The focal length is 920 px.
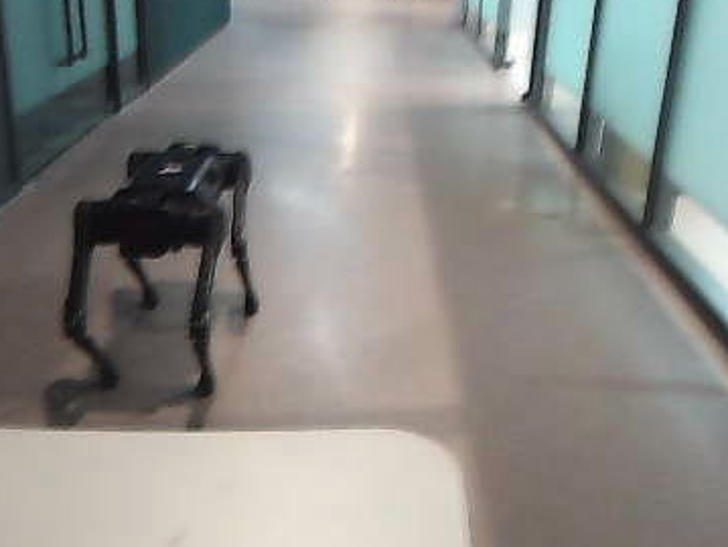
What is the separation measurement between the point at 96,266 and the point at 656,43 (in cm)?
204.2

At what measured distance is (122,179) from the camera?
377.6 centimetres

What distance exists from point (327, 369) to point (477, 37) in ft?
17.45

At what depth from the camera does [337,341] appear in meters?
2.43

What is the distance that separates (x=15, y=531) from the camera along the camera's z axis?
0.50m

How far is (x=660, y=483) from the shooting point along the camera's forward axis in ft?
6.14

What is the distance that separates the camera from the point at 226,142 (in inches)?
173.29

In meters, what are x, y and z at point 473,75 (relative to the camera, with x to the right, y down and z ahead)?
(0.719, -1.302, 6.139)

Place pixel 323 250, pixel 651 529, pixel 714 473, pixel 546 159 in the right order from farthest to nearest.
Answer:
pixel 546 159, pixel 323 250, pixel 714 473, pixel 651 529

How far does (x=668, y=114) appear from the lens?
3.08 m

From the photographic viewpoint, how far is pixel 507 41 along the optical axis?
5.90 meters

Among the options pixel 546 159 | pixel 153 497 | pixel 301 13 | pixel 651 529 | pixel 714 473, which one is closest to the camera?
pixel 153 497

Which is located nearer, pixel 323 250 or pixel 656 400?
pixel 656 400

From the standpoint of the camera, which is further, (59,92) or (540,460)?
(59,92)

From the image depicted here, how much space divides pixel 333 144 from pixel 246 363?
2314mm

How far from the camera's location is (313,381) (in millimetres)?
2217

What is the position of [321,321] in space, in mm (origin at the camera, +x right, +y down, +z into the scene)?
(-119, 133, 2555)

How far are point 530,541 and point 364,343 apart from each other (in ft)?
2.84

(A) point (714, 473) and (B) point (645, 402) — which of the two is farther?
(B) point (645, 402)

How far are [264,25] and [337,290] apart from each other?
4843mm

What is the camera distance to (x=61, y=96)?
13.272ft

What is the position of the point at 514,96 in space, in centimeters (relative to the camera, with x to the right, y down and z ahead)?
(90.6, -107.4, 565.3)

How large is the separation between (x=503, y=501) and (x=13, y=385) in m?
1.16
